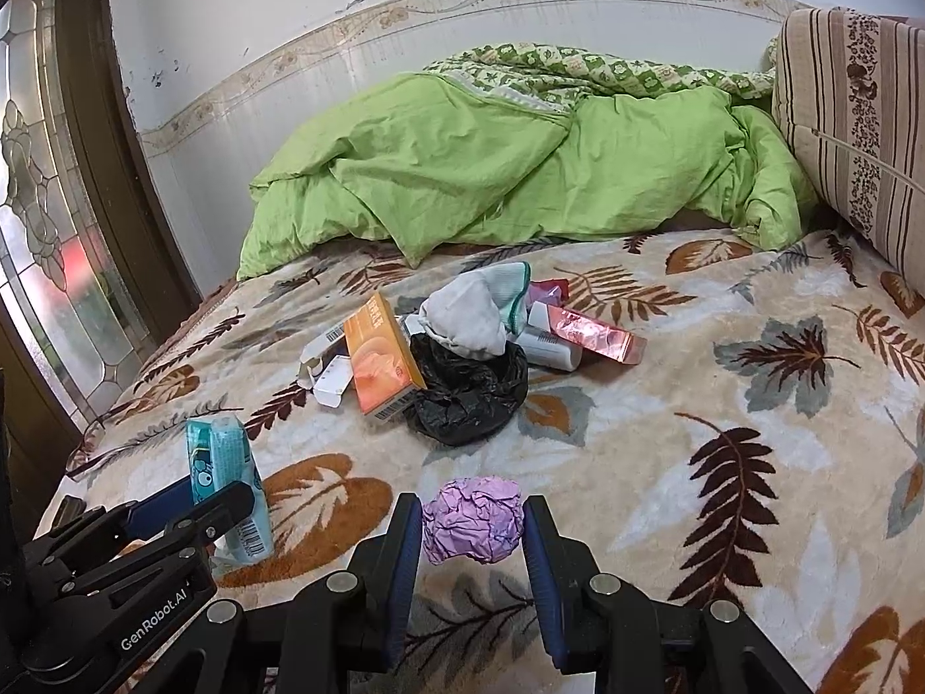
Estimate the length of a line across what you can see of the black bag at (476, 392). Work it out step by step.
Real span ≈ 6.7 cm
Opposite edges: (426, 389), (525, 395)
Span in the image = sqrt((525 - 426)^2 + (395 - 389)^2) = 99 px
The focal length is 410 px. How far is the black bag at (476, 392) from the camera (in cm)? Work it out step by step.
Depth = focal length * real span / span in the image = 410 * 6.7 / 99 = 27.7 cm
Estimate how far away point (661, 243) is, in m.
0.508
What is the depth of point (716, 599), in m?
0.151
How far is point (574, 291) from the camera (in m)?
0.431
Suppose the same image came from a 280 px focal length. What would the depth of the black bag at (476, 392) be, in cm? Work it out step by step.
Depth = focal length * real span / span in the image = 280 * 6.7 / 99 = 18.9 cm
